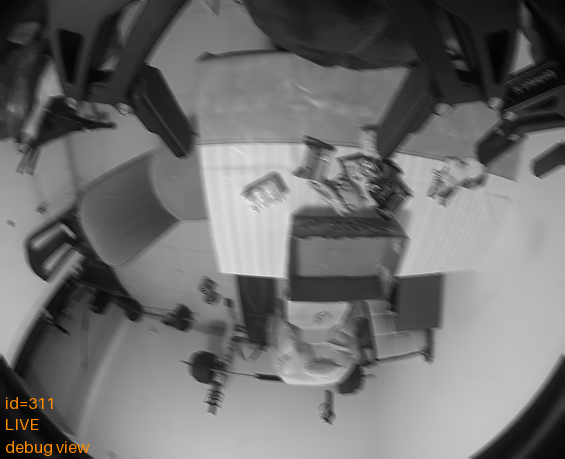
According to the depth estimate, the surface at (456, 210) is 63.5 cm from the camera.
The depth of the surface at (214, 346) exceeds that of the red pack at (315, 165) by 152.0 cm.
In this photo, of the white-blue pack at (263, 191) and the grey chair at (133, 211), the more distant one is the grey chair.
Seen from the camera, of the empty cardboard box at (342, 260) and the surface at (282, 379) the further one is the surface at (282, 379).
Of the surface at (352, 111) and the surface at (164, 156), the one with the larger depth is the surface at (164, 156).
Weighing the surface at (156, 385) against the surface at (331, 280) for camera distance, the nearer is the surface at (331, 280).
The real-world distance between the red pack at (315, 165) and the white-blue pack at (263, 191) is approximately 16.5 cm.
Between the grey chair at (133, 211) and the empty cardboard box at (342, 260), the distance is 92.3 cm.
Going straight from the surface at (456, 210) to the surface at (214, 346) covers 256.3 cm.
